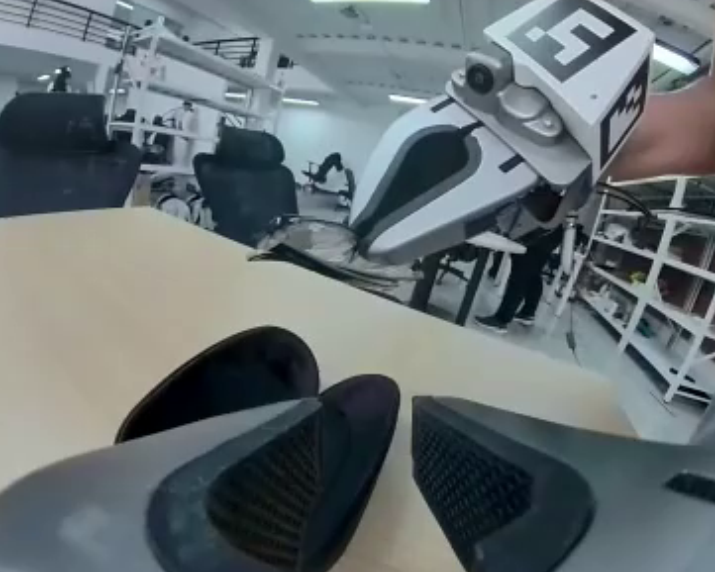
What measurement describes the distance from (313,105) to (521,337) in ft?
14.965

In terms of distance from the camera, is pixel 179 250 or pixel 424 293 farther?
pixel 424 293

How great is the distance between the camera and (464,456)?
0.081 metres

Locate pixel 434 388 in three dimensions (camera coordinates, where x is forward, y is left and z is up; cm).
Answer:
(30.5, -8.1, -10.9)

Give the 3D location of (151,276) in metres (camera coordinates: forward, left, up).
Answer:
(0.369, 0.285, 0.009)

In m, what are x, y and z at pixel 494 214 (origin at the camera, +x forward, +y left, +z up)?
(0.156, -0.077, 0.039)

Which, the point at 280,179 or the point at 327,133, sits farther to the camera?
the point at 327,133

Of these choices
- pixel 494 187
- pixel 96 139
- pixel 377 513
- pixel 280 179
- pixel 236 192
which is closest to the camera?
pixel 494 187

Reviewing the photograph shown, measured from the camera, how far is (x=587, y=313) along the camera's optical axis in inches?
137.19

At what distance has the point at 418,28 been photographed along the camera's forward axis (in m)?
2.779

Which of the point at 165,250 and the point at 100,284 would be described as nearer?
the point at 100,284

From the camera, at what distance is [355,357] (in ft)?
1.080

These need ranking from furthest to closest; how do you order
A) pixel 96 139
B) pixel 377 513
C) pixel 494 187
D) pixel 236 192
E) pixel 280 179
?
pixel 280 179 → pixel 236 192 → pixel 96 139 → pixel 377 513 → pixel 494 187

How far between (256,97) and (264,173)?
10.960 feet

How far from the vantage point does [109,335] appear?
24.6 centimetres

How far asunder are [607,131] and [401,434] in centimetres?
25.6

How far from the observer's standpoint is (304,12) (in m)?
2.833

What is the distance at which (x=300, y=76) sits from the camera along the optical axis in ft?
14.088

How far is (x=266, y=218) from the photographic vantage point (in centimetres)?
118.7

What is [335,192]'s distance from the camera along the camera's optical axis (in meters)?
4.716

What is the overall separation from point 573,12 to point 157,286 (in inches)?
18.99

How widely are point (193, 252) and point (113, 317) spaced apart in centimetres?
22.9

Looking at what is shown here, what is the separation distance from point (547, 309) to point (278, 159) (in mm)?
3523
